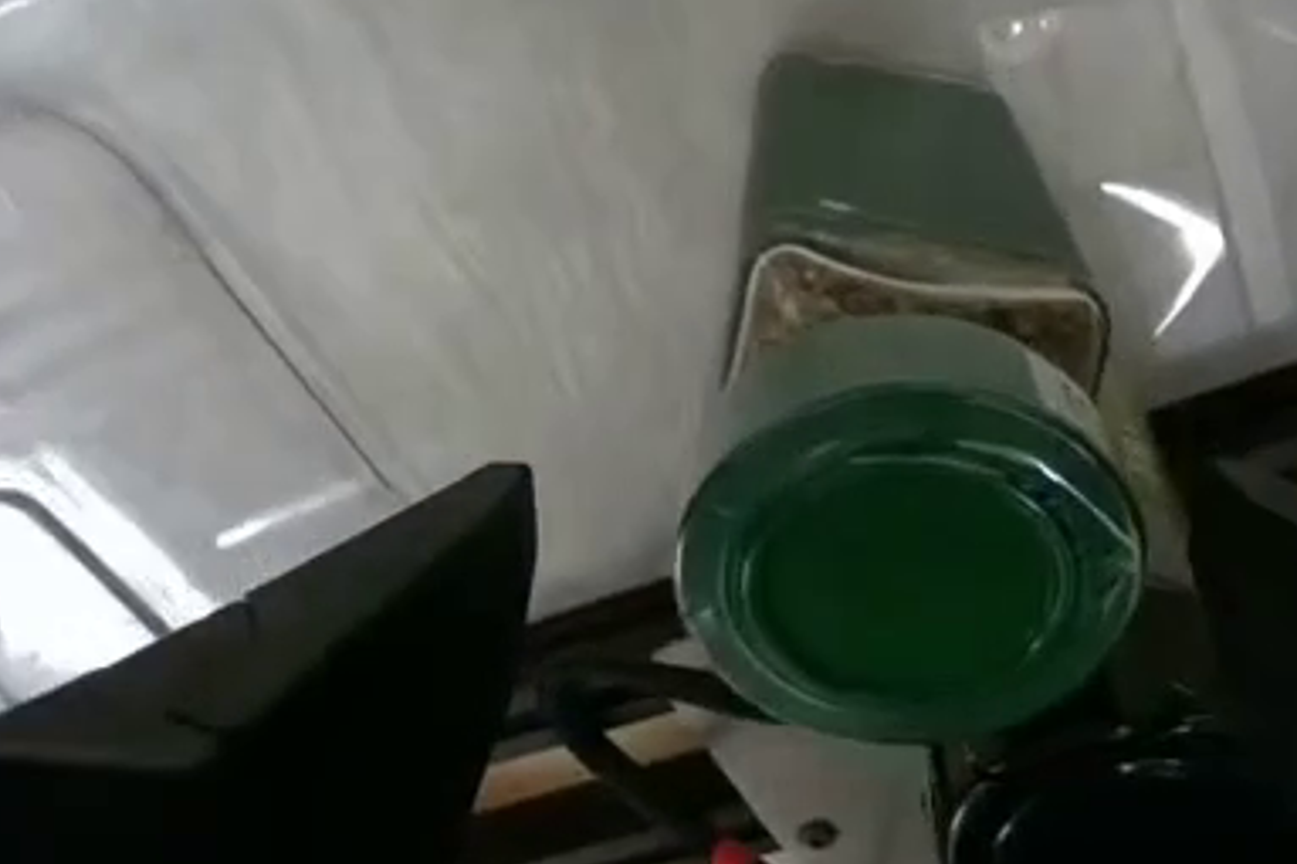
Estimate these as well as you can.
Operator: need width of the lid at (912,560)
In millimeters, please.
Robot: About 44 millimeters.
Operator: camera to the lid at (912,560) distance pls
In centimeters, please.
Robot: About 10.6 centimeters.
